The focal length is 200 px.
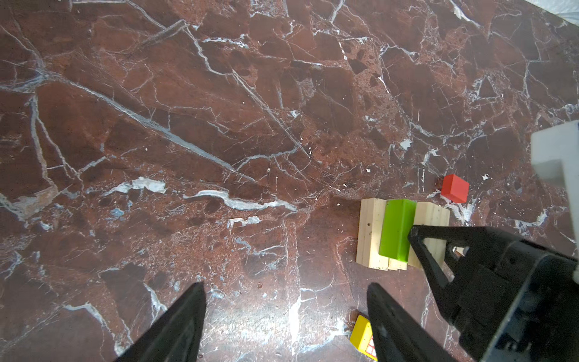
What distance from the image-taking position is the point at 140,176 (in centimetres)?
21.2

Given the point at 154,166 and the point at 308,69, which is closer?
the point at 154,166

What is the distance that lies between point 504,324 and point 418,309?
196 millimetres

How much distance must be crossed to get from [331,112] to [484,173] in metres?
0.28

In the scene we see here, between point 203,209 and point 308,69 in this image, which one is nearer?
point 203,209

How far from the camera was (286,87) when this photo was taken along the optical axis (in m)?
0.27

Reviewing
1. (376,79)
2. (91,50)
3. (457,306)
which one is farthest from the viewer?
(376,79)

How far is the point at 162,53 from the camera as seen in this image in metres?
0.24

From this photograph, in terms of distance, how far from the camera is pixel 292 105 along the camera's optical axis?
267 millimetres

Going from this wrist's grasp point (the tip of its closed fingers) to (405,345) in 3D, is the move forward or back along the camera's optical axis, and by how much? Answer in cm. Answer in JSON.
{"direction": "back", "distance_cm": 3.0}

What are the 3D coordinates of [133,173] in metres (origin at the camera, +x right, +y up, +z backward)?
(-0.161, 0.007, -0.211)

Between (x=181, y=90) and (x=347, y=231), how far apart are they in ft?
0.84

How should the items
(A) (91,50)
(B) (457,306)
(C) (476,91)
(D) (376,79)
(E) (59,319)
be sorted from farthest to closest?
(C) (476,91), (D) (376,79), (A) (91,50), (E) (59,319), (B) (457,306)

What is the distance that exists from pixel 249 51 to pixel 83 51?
178 mm

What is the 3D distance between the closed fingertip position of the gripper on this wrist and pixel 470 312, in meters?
0.11

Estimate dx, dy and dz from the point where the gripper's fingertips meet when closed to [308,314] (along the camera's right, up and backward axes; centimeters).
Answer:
(2.3, -9.2, -13.7)

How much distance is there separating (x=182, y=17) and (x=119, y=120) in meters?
0.14

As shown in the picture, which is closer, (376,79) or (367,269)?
(367,269)

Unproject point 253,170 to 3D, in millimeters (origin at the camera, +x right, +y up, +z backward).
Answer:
(-41, 11, -242)

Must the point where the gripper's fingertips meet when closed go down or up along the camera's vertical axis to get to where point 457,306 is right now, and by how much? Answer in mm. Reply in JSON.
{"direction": "down", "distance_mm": 25}

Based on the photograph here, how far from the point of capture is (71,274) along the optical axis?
0.611 feet

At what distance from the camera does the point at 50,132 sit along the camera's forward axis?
199mm

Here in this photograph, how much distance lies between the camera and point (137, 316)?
19.3 cm

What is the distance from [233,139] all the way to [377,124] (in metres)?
0.20

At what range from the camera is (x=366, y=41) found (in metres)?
0.32

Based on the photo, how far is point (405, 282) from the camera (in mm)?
267

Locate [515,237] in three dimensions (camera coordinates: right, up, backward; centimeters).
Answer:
(13.2, -3.1, -11.8)
